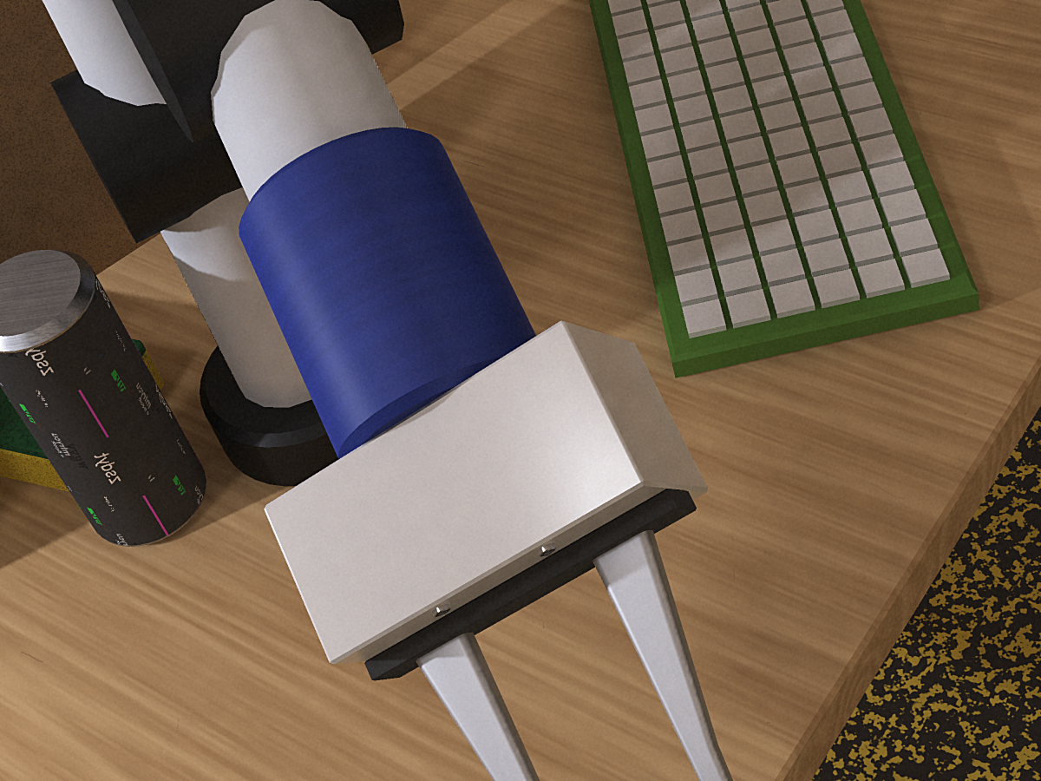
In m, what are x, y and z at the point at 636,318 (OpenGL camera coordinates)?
(0.051, 0.032, -0.782)

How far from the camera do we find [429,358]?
460 millimetres

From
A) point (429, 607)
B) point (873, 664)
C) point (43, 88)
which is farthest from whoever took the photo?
point (43, 88)

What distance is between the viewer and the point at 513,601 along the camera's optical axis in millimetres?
468

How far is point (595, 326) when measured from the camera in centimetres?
78.5

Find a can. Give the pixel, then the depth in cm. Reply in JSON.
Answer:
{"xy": [93, 401], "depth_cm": 68.7}

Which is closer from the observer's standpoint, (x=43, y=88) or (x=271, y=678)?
(x=271, y=678)

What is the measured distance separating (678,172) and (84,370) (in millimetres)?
290

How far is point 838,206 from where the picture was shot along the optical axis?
0.781 metres

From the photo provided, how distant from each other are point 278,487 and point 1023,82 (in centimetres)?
39.2

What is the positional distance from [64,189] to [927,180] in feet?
1.313

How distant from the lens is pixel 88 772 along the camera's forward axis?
688 mm

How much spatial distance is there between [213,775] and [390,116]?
294 mm

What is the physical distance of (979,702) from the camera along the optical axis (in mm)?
1360

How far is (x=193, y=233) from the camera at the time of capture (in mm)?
668

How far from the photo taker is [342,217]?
473 mm

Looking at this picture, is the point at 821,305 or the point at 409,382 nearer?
the point at 409,382

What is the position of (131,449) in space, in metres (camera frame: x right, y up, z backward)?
(-0.156, -0.024, -0.712)
